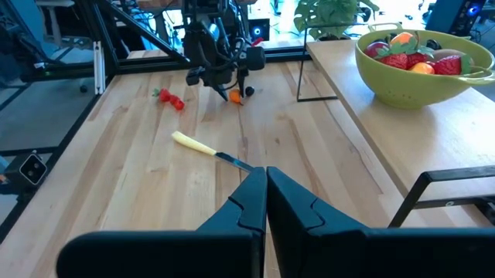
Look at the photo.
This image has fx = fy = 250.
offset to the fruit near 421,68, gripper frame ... Right 187 millimeters, up 31 millimeters and forward 195 millimeters
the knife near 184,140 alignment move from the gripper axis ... Left 137 millimeters and down 128 millimeters
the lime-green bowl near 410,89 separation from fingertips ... 266 millimeters
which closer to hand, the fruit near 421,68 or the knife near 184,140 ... The fruit
